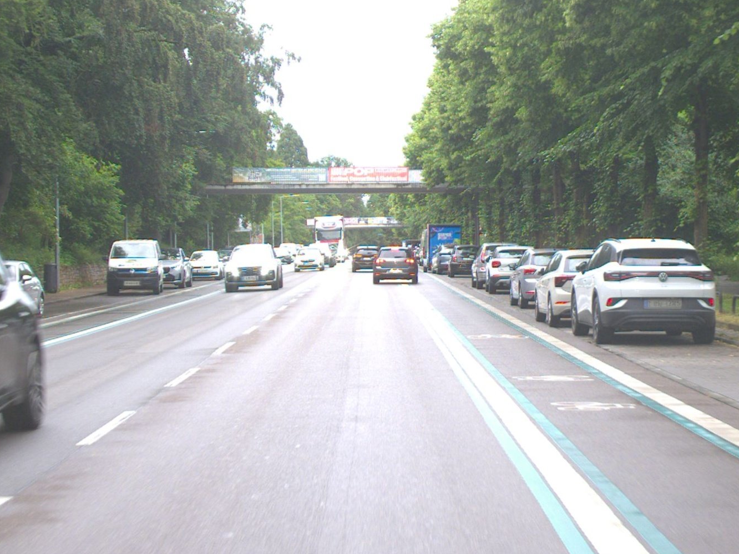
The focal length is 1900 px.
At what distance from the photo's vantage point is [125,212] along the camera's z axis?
7726cm

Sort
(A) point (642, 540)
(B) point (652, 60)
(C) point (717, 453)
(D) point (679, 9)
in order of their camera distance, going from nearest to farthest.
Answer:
(A) point (642, 540), (C) point (717, 453), (D) point (679, 9), (B) point (652, 60)

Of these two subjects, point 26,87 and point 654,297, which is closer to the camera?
point 654,297

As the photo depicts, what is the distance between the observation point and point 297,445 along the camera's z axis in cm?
1429

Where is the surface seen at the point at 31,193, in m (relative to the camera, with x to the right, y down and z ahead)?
(-11.48, -2.83, 64.75)

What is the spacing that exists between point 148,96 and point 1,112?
6329mm

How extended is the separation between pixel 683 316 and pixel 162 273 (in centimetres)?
4144

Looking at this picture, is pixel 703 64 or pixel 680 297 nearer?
pixel 680 297

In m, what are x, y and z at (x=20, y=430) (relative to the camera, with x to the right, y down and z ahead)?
(-2.92, 1.28, 15.98)

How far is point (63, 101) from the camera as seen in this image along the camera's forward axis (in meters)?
58.4

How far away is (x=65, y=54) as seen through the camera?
62785 mm

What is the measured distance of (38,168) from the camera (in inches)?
2600

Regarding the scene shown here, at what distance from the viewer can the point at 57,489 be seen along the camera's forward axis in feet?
38.8

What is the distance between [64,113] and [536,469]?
45689mm

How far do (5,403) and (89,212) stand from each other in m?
58.0

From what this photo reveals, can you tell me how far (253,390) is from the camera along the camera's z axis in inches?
792

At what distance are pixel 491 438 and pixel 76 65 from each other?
149 ft

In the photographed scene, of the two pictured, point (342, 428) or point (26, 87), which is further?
point (26, 87)

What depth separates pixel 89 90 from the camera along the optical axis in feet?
198

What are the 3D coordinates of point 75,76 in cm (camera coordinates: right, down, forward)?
(-894, -606, 5794)

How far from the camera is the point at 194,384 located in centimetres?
2069

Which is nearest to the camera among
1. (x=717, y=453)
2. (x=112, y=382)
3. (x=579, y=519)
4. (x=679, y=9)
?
(x=579, y=519)

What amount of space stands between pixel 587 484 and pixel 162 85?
51.9m
